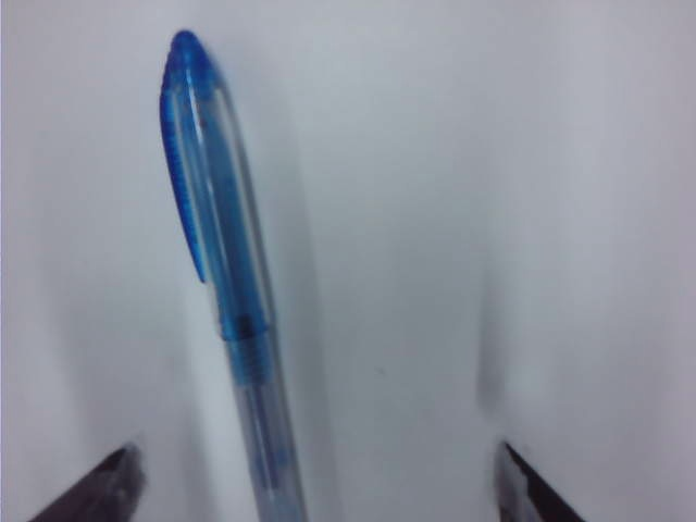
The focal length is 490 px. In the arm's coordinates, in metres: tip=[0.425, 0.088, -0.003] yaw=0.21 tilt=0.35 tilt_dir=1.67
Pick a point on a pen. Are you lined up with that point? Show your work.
Pen: pixel (209, 173)
Spot straight below the gripper: (317, 374)
Gap right in the image ≈ -0.024 m
Gap up in the image ≈ 0.052 m
Image right, in the arm's axes = (cos(yaw), sin(yaw)) = (cos(0.21), sin(0.21)) = (0.978, 0.208)
Image up, in the arm's axes = (-sin(yaw), cos(yaw)) = (-0.208, 0.978)
Move = gap right × image right + gap up × image up = -0.024 × (0.978, 0.208) + 0.052 × (-0.208, 0.978) = (-0.034, 0.046) m
New position = tip + move = (0.425, 0.088) + (-0.034, 0.046) = (0.391, 0.134) m
Distance to move = √((-0.034)² + 0.046²) = 0.057 m
Lined up (within 0.02 m)? 0.057 ≥ 0.02, so no
